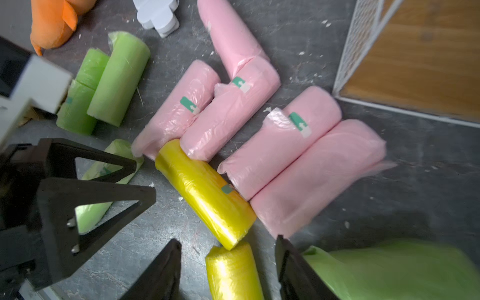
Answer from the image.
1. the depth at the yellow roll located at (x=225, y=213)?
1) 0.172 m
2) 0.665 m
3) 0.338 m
1) 0.172 m
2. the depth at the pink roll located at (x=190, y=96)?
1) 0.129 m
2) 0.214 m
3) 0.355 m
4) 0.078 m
2) 0.214 m
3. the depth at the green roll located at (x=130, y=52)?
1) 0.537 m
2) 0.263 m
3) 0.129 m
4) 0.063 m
2) 0.263 m
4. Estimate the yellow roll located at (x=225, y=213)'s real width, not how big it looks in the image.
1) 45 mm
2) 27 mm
1) 45 mm
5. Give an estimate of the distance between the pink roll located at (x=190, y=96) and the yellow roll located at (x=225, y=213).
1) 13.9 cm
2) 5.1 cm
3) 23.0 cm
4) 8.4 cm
1) 13.9 cm
